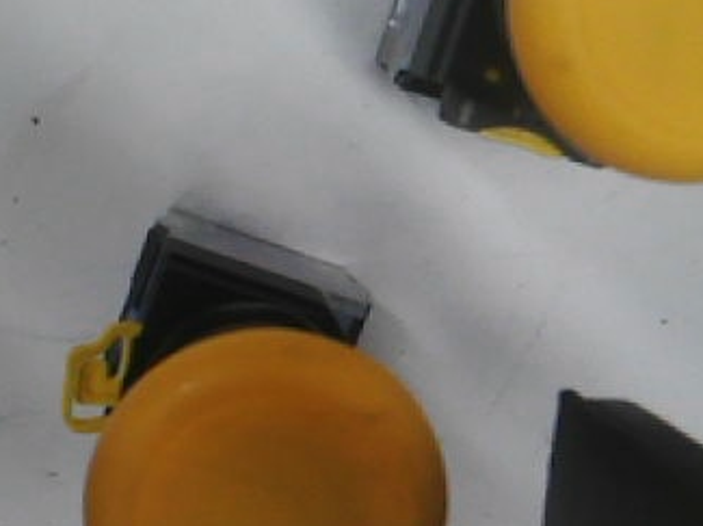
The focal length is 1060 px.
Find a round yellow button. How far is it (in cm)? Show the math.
Location: (267, 483)
Edge pixels: (87, 503), (444, 503)
Size in the image = 444 - 87 = 357 px
True size ≈ 3.7 cm
Depth = focal length · true size / size in the image = 1060 · 3.7 / 357 = 11.0 cm
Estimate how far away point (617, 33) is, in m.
0.101
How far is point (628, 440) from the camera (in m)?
0.104
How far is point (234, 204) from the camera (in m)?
0.179
